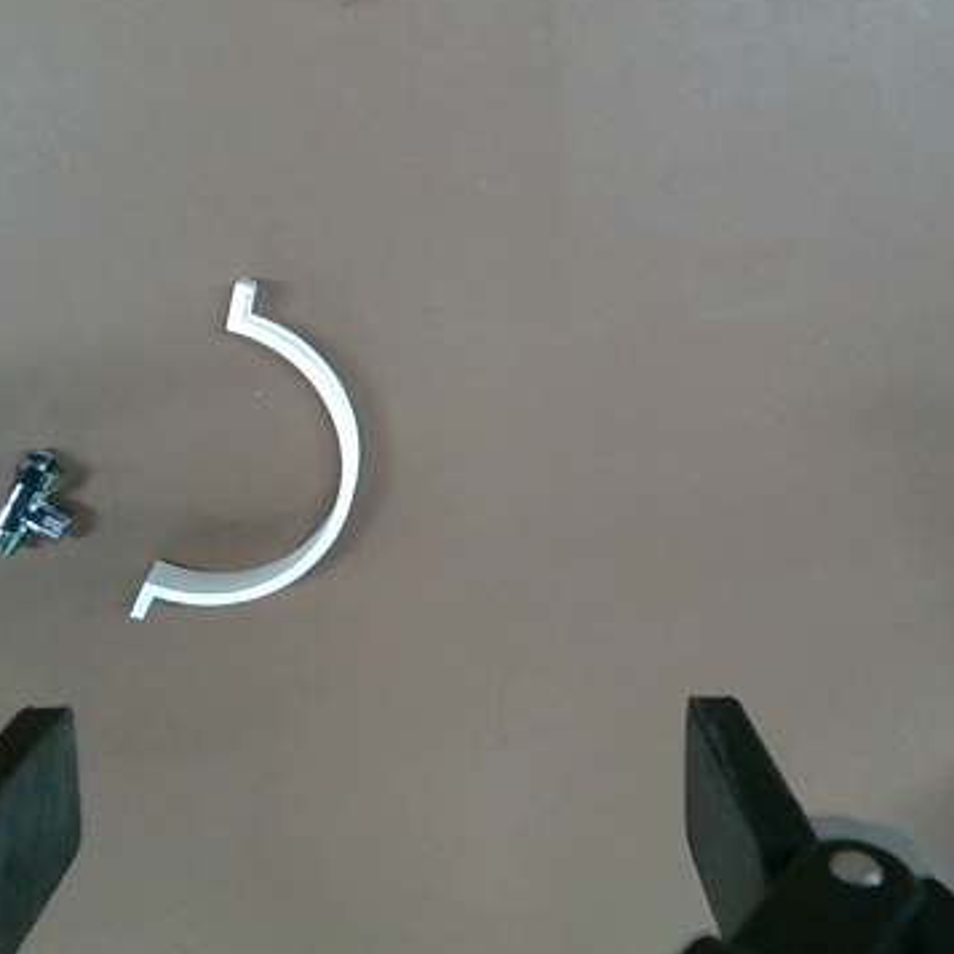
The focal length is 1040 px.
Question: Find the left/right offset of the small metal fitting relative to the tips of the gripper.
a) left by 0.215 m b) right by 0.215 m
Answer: a

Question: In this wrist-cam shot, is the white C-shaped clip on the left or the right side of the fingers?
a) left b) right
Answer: a

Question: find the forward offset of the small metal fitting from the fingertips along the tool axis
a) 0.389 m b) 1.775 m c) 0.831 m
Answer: a

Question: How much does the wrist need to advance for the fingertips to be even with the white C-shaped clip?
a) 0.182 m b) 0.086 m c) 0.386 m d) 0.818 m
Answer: c

